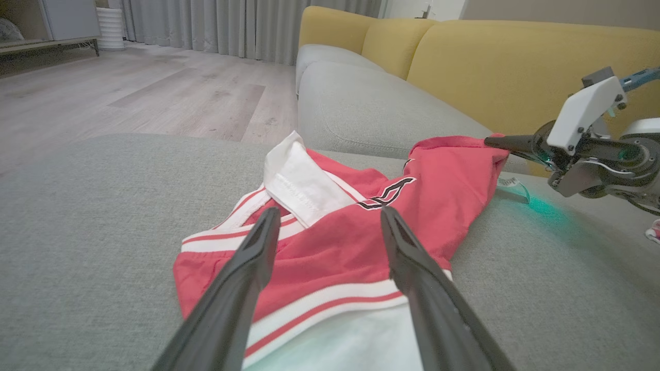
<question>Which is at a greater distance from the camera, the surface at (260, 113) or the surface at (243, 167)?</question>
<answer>Between the surface at (260, 113) and the surface at (243, 167), the more distant from the lens is the surface at (260, 113).</answer>
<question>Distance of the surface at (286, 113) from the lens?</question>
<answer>The estimated depth of the surface at (286, 113) from the camera is 165.5 cm.</answer>
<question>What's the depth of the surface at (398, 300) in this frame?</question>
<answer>The image puts the surface at (398, 300) at a depth of 15.4 cm.</answer>
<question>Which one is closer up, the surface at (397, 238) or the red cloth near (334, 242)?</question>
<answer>The nearer to the camera, of the surface at (397, 238) and the red cloth near (334, 242), is the surface at (397, 238).</answer>
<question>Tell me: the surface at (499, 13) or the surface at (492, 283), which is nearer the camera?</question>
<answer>The nearer to the camera, of the surface at (499, 13) and the surface at (492, 283), is the surface at (492, 283).</answer>
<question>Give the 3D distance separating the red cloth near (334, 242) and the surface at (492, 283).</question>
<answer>Between the red cloth near (334, 242) and the surface at (492, 283), the distance is 12.5 cm.</answer>
